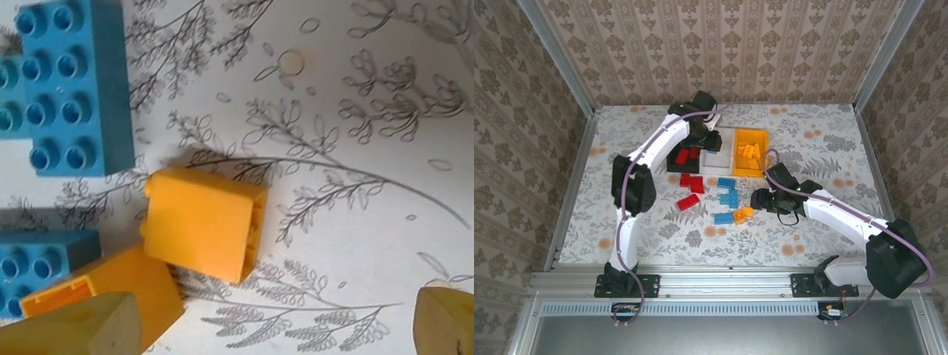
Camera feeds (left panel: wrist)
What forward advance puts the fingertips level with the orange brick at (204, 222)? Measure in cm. 5.9
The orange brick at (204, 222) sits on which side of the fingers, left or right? left
